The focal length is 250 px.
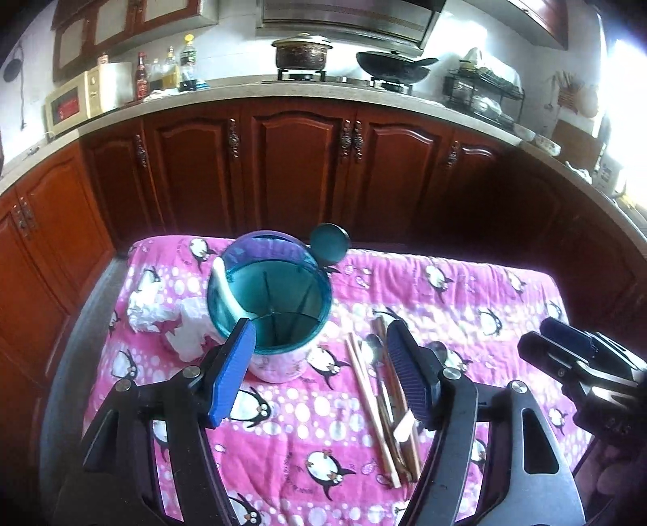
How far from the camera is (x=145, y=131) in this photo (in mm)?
673

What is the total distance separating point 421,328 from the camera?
0.343 meters

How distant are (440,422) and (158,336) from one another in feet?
1.128

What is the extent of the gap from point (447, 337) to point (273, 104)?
81.6cm

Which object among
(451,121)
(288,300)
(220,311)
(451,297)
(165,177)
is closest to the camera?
(220,311)

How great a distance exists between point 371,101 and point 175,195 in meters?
0.833

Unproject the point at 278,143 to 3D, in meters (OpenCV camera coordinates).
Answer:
(-0.143, -0.426, 0.797)

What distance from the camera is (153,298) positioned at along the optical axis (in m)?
0.310

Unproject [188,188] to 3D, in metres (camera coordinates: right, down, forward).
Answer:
(-0.530, -0.308, 0.874)

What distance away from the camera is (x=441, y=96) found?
111.0cm

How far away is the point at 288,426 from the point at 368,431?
0.090 meters

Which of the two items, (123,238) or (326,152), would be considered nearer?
(326,152)

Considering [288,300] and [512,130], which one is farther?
[512,130]

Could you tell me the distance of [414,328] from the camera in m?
0.343

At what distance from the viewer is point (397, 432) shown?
0.220m

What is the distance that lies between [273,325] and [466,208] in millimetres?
1114

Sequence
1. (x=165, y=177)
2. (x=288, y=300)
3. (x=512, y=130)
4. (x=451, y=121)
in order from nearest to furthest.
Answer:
(x=288, y=300) < (x=451, y=121) < (x=165, y=177) < (x=512, y=130)

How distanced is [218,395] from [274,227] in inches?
39.64

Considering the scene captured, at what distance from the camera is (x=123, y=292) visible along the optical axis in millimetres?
333

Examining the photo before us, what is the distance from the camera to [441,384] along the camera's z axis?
7.3 centimetres

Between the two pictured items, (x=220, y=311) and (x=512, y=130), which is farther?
(x=512, y=130)

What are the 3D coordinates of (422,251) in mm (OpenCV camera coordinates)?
(519, -67, 1180)

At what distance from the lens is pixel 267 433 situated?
224 millimetres
